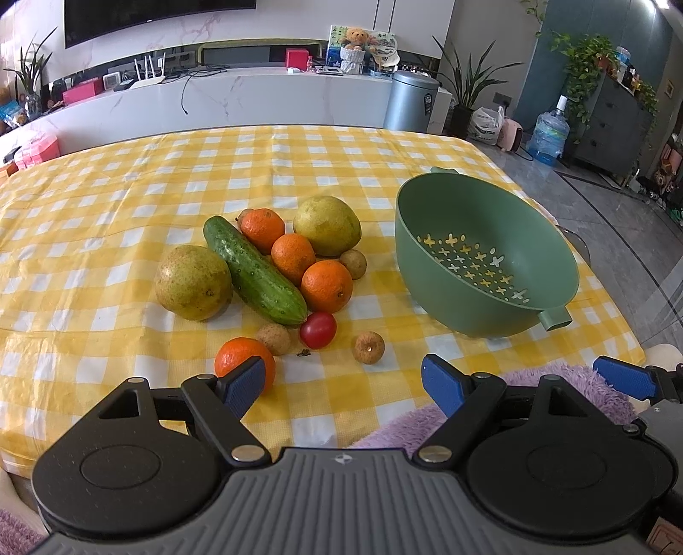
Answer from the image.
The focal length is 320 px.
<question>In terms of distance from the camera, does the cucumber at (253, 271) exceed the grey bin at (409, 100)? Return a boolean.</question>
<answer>False</answer>
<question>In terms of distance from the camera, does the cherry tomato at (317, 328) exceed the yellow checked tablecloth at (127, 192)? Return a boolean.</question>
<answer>False</answer>
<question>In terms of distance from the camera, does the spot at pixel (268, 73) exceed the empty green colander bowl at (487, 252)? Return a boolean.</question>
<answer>True</answer>
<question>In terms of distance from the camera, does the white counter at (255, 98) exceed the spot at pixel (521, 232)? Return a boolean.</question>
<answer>True</answer>
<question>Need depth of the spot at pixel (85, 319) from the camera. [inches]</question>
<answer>About 9.0 in.</answer>
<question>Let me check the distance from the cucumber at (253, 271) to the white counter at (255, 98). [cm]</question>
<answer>159.8 cm or so.</answer>
